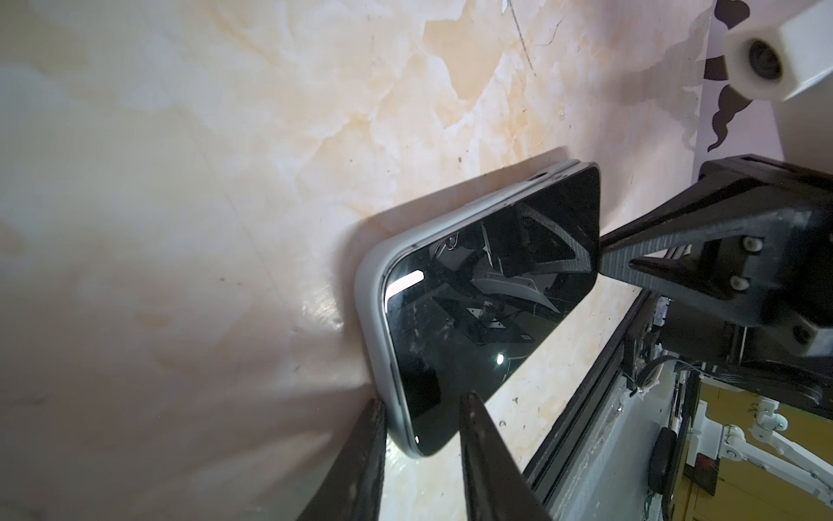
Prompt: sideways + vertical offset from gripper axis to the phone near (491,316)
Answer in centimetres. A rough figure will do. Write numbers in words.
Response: right by three centimetres, up by two centimetres

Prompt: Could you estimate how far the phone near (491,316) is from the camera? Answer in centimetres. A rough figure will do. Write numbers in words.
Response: eleven centimetres

